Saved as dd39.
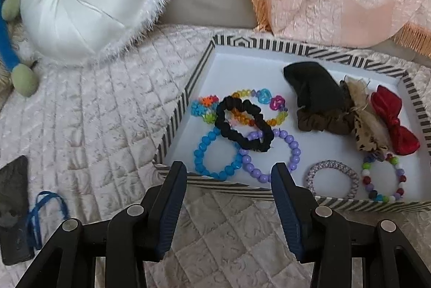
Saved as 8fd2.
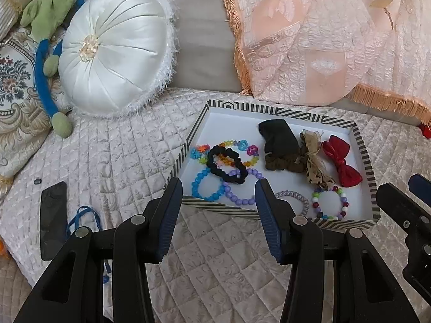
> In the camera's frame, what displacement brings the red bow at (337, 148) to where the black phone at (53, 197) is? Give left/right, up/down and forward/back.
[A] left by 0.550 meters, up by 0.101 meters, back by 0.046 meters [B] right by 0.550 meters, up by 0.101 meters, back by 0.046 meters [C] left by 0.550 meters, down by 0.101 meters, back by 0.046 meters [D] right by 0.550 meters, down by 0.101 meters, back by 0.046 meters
C
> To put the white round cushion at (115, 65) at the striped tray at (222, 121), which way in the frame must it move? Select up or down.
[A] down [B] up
A
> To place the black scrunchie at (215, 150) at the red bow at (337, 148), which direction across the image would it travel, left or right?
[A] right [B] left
A
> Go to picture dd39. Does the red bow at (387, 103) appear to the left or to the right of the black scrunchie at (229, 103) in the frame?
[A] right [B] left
A
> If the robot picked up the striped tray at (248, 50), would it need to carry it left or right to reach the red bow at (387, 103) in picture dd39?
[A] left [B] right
B
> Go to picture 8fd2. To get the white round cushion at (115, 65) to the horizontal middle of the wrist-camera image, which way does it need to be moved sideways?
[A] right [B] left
A
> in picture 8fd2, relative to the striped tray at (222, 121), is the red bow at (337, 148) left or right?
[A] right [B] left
A
